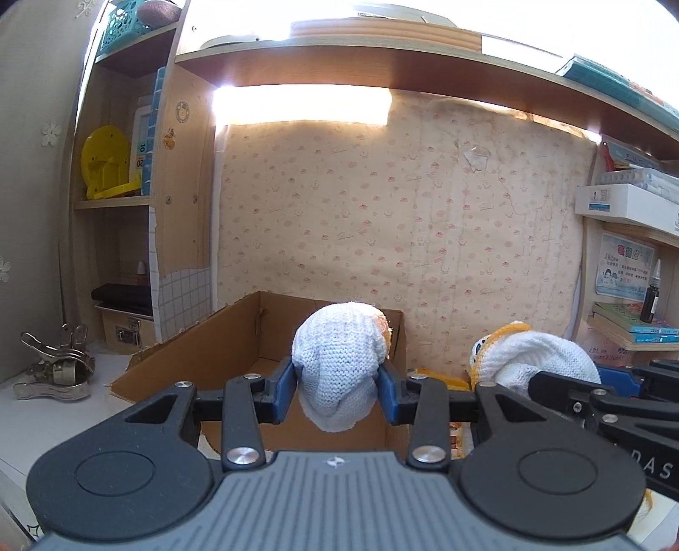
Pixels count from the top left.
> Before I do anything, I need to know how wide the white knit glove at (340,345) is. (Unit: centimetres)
3.5 cm
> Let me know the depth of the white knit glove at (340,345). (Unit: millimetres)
127 mm
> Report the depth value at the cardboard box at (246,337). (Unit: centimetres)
44.7 cm
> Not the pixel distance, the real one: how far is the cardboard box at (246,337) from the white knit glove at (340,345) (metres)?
0.350 m
